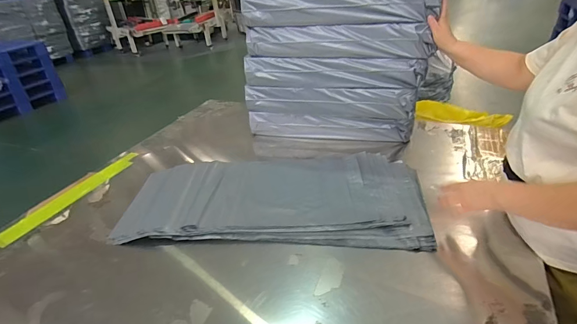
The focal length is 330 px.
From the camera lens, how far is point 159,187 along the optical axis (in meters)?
1.036

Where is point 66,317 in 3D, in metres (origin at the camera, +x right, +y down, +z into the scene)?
(-0.486, 0.342, 0.712)

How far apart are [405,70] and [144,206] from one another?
0.925 meters

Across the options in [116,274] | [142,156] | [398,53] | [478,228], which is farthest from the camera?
[142,156]

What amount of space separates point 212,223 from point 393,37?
79.0 cm

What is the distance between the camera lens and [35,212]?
105.9cm

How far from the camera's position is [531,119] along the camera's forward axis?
0.680 meters

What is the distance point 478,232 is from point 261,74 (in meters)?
0.895

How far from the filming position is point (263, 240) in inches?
33.16

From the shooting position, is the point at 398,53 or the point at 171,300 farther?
the point at 398,53

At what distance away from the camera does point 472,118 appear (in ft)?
4.544

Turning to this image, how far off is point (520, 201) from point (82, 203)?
123.1cm

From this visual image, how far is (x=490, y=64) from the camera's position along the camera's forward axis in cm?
97.3

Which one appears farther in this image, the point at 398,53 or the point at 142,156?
the point at 142,156

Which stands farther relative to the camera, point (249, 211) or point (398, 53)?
point (398, 53)

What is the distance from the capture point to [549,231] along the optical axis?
0.709 metres

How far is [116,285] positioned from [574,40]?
119.1 centimetres

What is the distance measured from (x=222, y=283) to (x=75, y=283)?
380mm

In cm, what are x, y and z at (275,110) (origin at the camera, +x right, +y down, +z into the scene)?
(-5.3, -20.7, 130.6)

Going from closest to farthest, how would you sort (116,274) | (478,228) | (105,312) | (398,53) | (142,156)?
1. (105,312)
2. (116,274)
3. (478,228)
4. (398,53)
5. (142,156)

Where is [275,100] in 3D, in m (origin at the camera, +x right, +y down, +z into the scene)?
(-0.049, -0.244, 1.281)

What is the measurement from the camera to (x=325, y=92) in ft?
3.948

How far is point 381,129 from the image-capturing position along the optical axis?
47.62 inches
